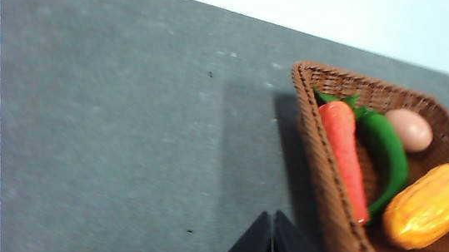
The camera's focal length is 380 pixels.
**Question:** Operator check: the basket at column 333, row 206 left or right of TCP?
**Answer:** right

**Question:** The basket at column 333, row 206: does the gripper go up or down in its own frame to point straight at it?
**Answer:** down

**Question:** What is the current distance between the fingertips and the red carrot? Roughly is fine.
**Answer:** around 219 mm

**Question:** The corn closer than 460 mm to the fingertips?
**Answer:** yes

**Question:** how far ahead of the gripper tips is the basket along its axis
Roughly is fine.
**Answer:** around 102 mm

